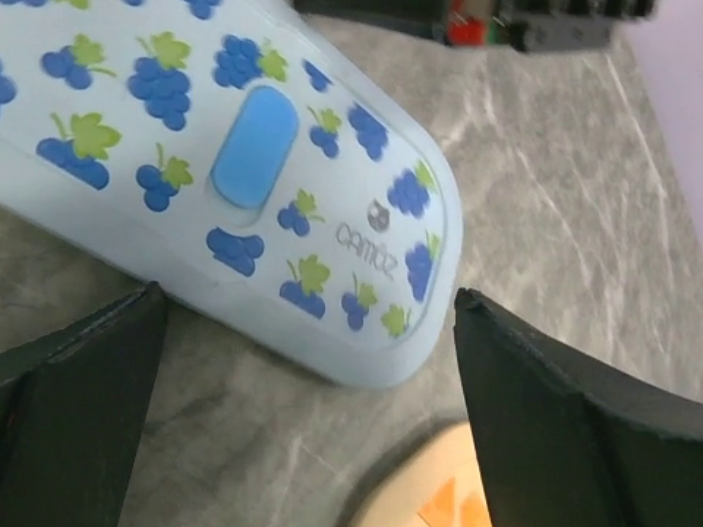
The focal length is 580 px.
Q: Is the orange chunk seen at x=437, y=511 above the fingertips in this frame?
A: No.
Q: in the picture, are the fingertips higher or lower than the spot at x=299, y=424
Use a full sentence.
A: The fingertips are higher in the picture.
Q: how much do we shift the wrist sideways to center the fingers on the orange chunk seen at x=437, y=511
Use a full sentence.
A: The left-right offset of the orange chunk seen at x=437, y=511 with respect to the end effector is 4.3 cm to the right.
